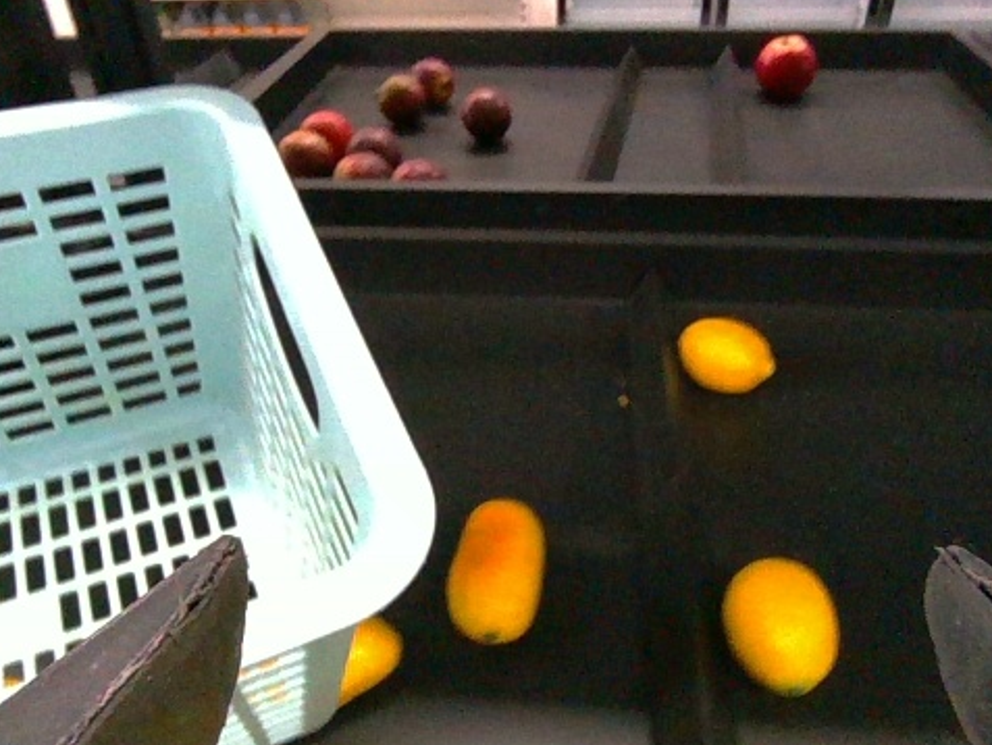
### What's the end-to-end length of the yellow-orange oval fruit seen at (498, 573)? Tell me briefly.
Best guess, 9.4 cm.

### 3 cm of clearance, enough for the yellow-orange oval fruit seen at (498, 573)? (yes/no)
no

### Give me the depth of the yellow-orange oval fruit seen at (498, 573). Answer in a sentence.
The depth is 52.2 cm.

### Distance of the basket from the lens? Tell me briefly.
About 47.7 cm from the camera.

